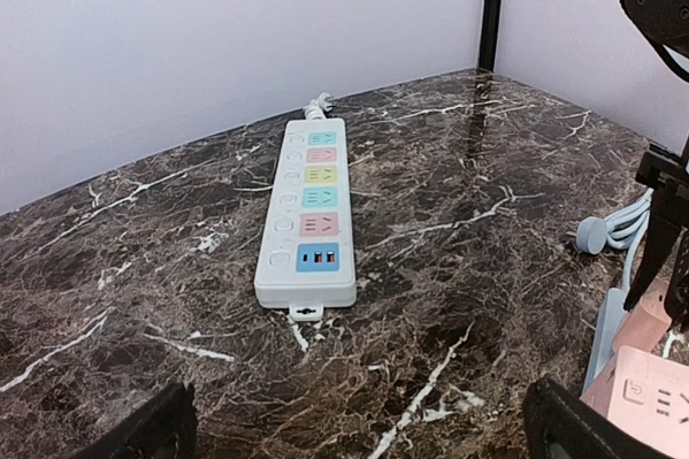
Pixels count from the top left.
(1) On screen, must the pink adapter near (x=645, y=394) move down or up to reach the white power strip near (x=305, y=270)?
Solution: Up
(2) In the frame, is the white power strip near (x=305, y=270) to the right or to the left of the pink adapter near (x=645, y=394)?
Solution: Left
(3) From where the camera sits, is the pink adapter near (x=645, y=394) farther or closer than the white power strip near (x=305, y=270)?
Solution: Closer
